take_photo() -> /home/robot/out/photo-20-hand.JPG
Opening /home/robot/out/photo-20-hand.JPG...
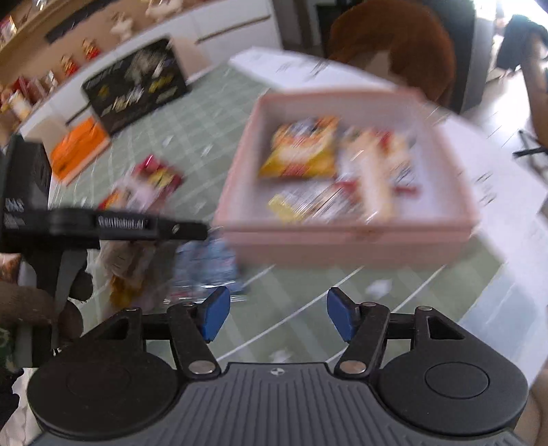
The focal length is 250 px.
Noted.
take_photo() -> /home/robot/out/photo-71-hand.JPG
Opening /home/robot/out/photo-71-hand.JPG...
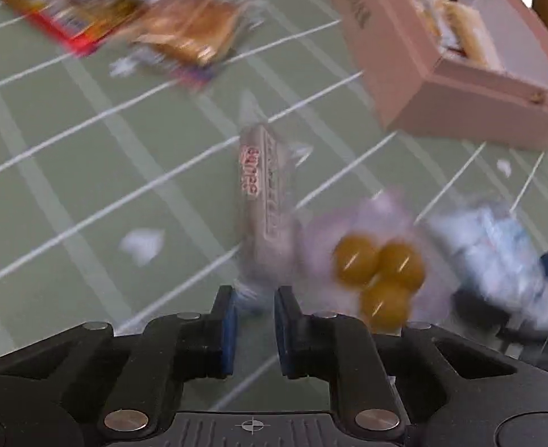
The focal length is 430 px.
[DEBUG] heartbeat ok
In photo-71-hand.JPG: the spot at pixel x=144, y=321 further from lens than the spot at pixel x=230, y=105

No.

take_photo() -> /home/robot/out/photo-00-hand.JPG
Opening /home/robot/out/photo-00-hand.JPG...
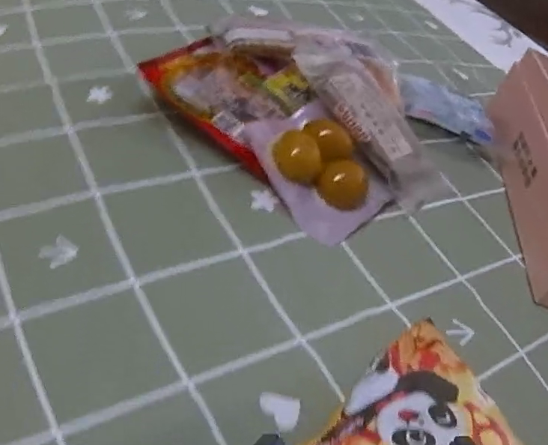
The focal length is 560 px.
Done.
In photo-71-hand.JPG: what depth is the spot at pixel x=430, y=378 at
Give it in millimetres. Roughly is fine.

77 mm.

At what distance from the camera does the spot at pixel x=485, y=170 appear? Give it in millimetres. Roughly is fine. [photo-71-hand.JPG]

284 mm.

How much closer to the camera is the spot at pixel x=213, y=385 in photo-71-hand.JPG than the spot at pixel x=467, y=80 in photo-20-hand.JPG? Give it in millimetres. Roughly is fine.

1034 mm.

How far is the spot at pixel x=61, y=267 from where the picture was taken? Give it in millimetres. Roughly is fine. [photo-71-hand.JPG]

164 mm.

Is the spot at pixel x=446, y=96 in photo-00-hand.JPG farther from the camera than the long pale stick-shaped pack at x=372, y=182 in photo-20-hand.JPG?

Yes.

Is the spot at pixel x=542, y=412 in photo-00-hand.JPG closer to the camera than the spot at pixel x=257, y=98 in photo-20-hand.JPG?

Yes.

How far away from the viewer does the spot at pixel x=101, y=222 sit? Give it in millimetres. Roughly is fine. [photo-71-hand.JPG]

179 mm.

